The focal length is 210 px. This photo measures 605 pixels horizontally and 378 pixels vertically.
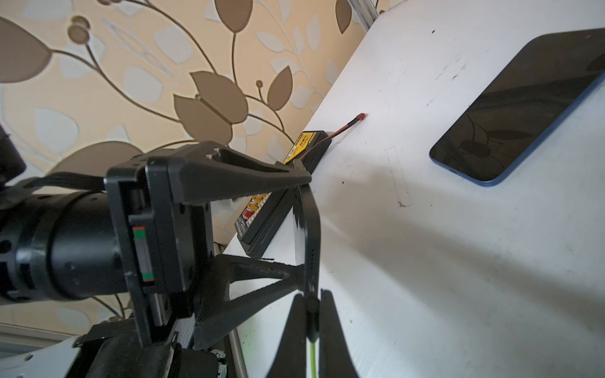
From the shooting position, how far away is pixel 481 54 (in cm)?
24.8

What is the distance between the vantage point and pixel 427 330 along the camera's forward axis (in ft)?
0.508

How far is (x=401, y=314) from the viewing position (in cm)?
17.2

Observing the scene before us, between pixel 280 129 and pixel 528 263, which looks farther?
pixel 280 129

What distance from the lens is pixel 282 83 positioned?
0.545 metres

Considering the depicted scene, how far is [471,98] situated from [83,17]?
23.66 inches

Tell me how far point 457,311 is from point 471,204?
79 millimetres

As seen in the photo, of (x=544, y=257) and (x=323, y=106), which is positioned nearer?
(x=544, y=257)

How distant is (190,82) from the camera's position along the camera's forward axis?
1.486ft

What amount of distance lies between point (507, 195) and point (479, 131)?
6.3cm

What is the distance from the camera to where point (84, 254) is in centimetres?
11.1

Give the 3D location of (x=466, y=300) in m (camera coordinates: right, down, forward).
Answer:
(0.111, 0.075, 0.148)

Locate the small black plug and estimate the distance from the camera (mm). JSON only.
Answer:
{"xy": [312, 310], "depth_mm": 85}

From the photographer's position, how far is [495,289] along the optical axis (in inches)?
5.54

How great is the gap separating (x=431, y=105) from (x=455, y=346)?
23.4cm

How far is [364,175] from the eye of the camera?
282 millimetres

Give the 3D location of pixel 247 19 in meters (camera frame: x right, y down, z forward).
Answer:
(-0.135, -0.347, 0.474)

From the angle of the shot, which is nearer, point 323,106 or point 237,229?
point 237,229
